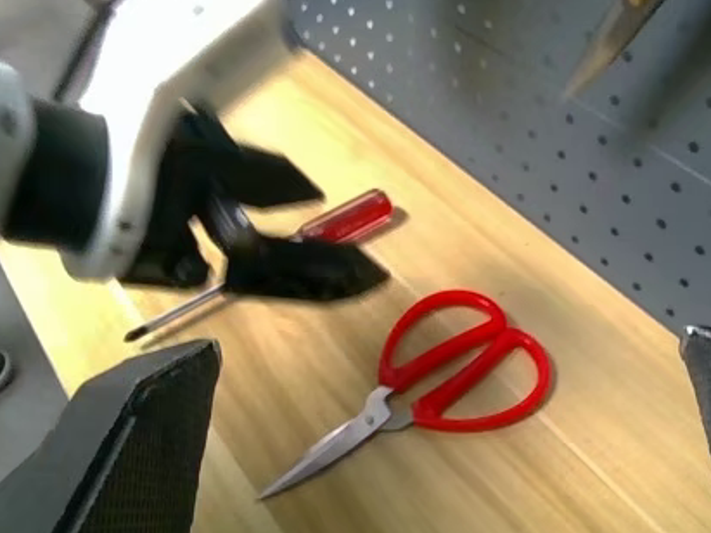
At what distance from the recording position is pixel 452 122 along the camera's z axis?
0.49m

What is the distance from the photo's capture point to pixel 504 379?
365 mm

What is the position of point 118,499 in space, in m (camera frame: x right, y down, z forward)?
(-0.024, 0.023, 0.068)

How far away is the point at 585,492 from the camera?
0.31m

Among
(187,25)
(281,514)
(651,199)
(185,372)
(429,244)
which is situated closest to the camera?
(185,372)

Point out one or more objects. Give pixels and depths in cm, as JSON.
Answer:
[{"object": "slim red-handled screwdriver", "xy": [353, 217], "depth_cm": 44.4}]

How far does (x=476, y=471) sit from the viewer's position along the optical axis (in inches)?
12.73

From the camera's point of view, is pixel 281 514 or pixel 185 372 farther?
pixel 281 514

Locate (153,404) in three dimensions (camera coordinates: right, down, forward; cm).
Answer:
(-2.3, 1.6, 7.8)

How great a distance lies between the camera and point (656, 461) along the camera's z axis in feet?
1.06

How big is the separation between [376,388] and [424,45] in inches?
9.99

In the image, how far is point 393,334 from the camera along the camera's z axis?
38.4 centimetres

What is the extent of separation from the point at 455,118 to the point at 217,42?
0.967 feet

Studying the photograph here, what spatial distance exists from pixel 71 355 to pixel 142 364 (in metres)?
0.33

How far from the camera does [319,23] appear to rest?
0.59 meters

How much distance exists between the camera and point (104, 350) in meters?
0.39

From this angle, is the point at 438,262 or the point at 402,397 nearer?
the point at 402,397

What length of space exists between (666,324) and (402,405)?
0.561 feet
